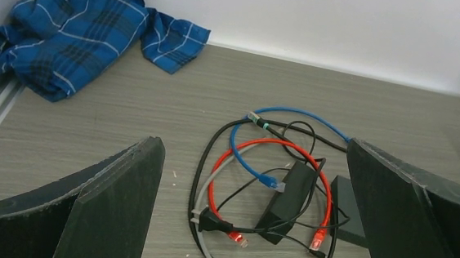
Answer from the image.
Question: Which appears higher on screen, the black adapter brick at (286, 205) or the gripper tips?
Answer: the gripper tips

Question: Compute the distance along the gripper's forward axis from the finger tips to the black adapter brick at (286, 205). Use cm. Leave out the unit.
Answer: 8.3

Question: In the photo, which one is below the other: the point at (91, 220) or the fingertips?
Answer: the point at (91, 220)

